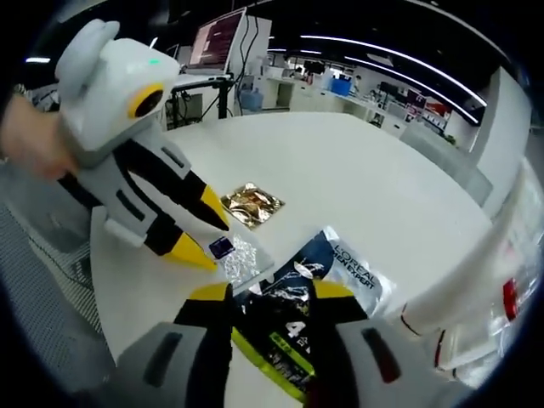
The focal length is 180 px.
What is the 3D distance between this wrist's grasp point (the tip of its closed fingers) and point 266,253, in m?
0.053

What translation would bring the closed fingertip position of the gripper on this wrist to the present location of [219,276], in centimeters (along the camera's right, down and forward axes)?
(-5.8, 1.3, 2.4)

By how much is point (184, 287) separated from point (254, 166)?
22.0 centimetres

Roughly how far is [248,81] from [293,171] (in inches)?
147.81

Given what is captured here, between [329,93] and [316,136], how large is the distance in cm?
222.6

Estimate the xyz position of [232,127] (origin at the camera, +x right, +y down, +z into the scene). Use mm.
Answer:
(-101, -203, 438)

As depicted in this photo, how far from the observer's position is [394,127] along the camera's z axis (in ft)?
5.121

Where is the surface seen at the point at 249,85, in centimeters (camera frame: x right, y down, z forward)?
(-43.4, -244.9, 310.7)

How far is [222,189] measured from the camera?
9.61 inches

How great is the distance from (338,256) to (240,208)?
13.1 cm

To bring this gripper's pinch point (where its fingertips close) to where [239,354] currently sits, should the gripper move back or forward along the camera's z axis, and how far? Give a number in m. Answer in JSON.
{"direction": "back", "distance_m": 0.026}

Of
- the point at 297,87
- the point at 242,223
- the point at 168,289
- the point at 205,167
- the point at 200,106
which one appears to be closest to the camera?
the point at 168,289

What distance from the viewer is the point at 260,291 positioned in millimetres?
144

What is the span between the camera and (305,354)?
0.103m

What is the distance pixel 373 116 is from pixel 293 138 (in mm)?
4469

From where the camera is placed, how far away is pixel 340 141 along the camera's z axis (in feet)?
1.532

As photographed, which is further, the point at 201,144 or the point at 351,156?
the point at 351,156

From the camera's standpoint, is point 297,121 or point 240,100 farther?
point 240,100

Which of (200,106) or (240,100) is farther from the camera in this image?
(240,100)

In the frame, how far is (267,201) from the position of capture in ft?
0.782

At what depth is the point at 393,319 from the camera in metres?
0.108

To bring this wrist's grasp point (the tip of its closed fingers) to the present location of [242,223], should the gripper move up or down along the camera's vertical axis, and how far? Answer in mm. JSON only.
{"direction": "up", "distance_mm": 32}

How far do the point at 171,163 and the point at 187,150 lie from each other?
216 millimetres

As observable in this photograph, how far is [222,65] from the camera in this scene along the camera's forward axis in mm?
388

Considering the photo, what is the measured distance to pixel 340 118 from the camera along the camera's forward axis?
0.736m

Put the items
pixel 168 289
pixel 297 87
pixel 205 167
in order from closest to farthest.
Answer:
pixel 168 289 < pixel 205 167 < pixel 297 87

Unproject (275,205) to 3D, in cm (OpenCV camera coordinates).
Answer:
(0.7, 0.2, 23.4)
